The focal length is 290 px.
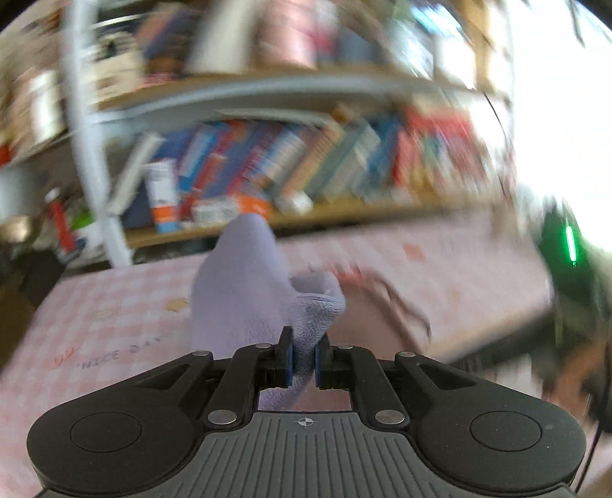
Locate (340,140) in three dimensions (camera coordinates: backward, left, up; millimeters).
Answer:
(-566, -72, 265)

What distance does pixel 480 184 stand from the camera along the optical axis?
2.111ft

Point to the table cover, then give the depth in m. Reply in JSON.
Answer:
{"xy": [114, 306], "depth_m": 0.395}

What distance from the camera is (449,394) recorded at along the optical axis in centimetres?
6.5

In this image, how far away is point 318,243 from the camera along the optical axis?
1.752 ft

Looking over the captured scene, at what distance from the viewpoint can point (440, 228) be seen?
567 mm

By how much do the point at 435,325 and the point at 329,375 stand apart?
28.8 cm

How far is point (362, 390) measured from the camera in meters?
0.071

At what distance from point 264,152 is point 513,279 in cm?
52.6

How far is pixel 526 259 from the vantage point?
443 mm

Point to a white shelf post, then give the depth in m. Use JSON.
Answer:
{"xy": [88, 153], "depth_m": 0.378}

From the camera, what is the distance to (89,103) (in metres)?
0.340

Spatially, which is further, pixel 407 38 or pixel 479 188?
pixel 479 188

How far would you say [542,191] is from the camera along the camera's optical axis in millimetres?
435

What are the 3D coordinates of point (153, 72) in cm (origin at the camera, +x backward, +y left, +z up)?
(-39.2, 29.0, 36.1)

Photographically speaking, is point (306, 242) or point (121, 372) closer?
point (121, 372)

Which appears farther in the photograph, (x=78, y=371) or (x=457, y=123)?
(x=457, y=123)

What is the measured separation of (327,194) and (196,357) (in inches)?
22.25

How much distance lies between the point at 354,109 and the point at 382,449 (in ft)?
2.124
